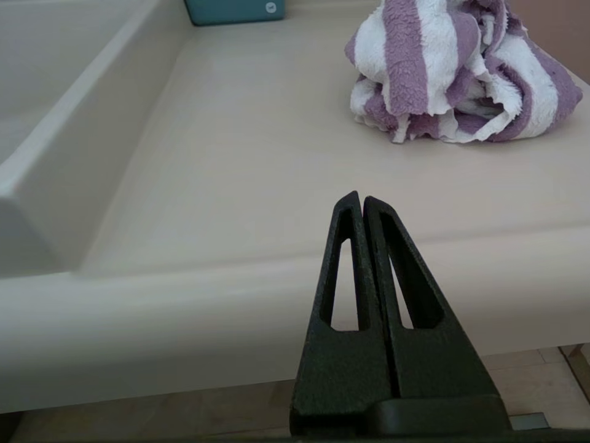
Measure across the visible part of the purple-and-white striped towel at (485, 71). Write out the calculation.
True span ≈ 13.7 cm
Endpoints: (359, 71), (566, 71)
Apparent span = 566 - 359 = 207 px
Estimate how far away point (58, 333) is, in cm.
18.0
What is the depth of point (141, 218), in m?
0.227
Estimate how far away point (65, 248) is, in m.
0.194
